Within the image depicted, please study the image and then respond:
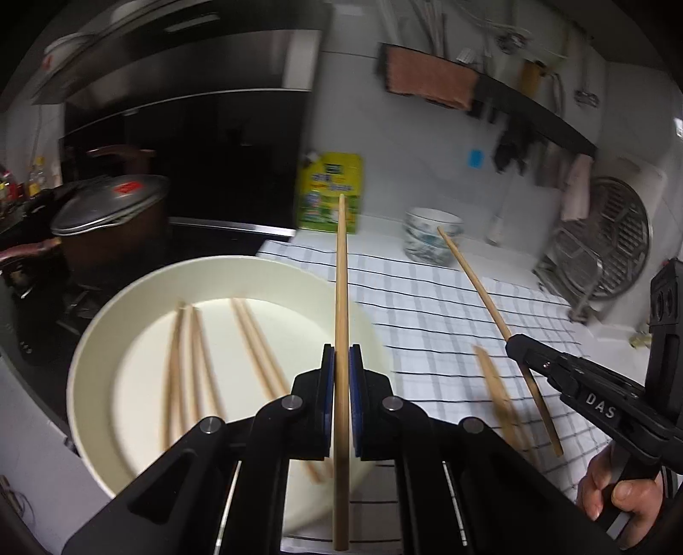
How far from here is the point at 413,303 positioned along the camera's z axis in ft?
1.32

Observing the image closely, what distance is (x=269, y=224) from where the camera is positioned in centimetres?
52.9

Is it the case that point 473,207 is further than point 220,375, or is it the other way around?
point 473,207

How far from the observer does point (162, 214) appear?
0.912 feet

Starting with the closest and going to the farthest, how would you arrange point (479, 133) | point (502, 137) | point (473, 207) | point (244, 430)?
1. point (244, 430)
2. point (502, 137)
3. point (479, 133)
4. point (473, 207)

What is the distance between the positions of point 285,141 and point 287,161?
40 millimetres

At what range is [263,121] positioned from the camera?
39.9 cm

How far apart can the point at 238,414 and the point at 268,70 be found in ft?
1.72

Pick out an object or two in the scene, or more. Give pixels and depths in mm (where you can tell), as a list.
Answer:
- round metal rack [614, 243]
- wooden chopstick [341, 277]: 159 mm
- lidded pot [110, 213]
- cream bowl [106, 341]

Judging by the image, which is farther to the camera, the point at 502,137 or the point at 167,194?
the point at 502,137

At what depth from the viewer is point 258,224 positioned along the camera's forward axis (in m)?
0.53

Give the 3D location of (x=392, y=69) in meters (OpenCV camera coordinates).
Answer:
(0.084, -0.354, 0.312)

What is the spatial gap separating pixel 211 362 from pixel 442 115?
23.30 inches

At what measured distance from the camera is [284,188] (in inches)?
18.93

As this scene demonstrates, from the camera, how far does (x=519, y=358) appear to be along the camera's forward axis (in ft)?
0.50

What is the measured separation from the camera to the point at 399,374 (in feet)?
0.96

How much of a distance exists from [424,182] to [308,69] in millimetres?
342

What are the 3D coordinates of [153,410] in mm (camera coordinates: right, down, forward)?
(-174, 115, 175)
